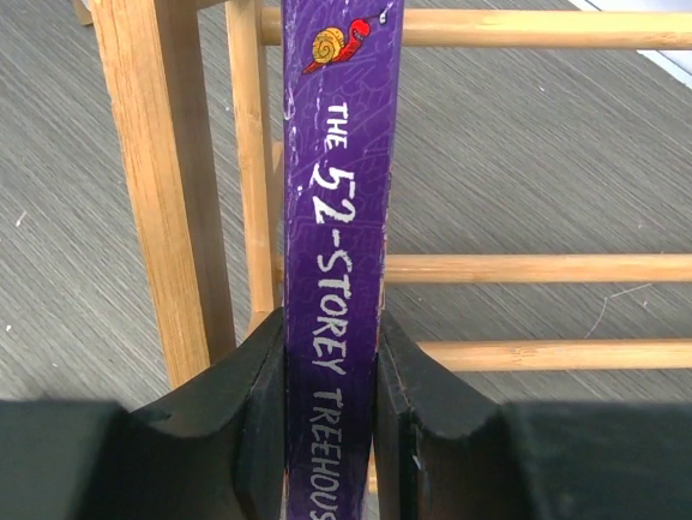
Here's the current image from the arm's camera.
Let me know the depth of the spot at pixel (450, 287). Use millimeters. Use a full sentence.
The distance between the lens and the spot at pixel (450, 287) is 313 millimeters.

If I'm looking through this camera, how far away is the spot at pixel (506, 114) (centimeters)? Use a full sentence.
From where the picture was taken, the spot at pixel (506, 114) is about 34.5 centimeters away.

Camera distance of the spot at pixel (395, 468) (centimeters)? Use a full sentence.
The spot at pixel (395, 468) appears at a camera distance of 8.0 centimeters.

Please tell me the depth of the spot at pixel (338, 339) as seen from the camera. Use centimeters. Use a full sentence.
From where the picture was taken, the spot at pixel (338, 339) is about 10.7 centimeters away.

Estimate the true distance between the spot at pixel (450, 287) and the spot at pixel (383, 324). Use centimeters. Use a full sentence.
A straight line from the spot at pixel (450, 287) to the spot at pixel (383, 324) would be 19.5 centimeters long.

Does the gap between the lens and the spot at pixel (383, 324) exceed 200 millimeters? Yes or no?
no

